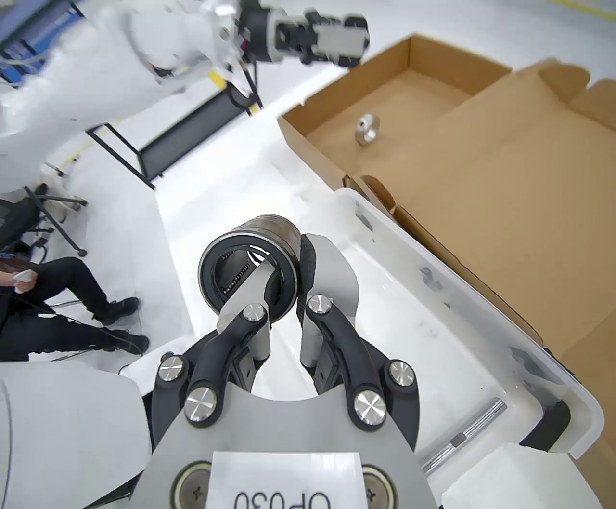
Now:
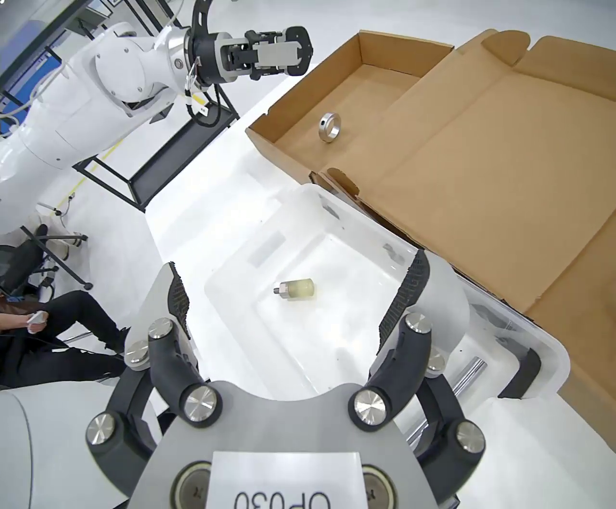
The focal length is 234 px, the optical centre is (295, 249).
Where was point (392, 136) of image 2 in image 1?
[438, 151]
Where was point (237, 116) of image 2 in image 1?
[258, 102]
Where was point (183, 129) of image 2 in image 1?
[202, 107]
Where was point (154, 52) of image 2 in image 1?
[199, 17]
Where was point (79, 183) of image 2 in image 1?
[85, 146]
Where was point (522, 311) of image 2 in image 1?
[559, 361]
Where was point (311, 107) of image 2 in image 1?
[348, 105]
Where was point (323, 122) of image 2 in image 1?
[362, 123]
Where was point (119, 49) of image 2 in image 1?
[159, 7]
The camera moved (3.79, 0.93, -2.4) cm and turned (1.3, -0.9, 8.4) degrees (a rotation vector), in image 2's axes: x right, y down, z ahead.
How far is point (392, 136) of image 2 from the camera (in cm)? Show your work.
Match in image 1: (438, 151)
Lens distortion: too large to triangulate
Depth by eye: about 32.9 cm
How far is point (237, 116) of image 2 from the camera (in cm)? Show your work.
Match in image 1: (258, 102)
Lens distortion: small
Without the rotation = (258, 102) rotated by (-1.3, 0.9, -8.4) degrees = (242, 116)
Disparity in x = 242 - 237 = 5 px, too small to triangulate
Depth by eye: about 125.9 cm
